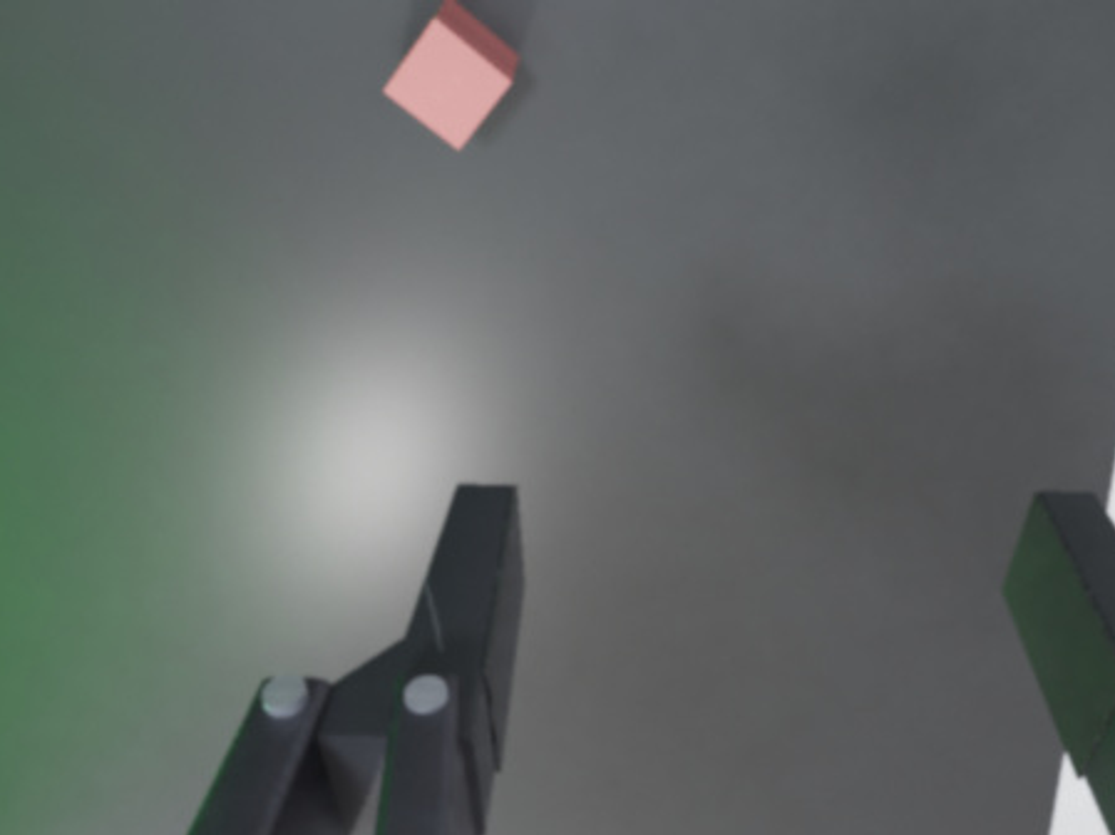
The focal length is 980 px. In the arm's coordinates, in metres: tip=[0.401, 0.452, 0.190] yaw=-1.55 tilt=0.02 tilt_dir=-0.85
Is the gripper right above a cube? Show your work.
Cube: at (453, 73)
Spot straight below the gripper: (686, 65)
Gap right in the image ≈ -0.075 m
Gap up in the image ≈ 0.005 m
Image right, in the arm's axes = (cos(yaw), sin(yaw)) = (cos(-1.55), sin(-1.55)) = (0.021, -1.000)
Image up, in the arm's axes = (-sin(yaw), cos(yaw)) = (1.000, 0.021)
Move = gap right × image right + gap up × image up = -0.075 × (0.021, -1.000) + 0.005 × (1.000, 0.021) = (0.003, 0.075) m
New position = tip + move = (0.401, 0.452) + (0.003, 0.075) = (0.404, 0.527) m
Length of the move = √(0.003² + 0.075²) = 0.075 m
Lined up (within 0.02 m)? 0.075 ≥ 0.02, so no
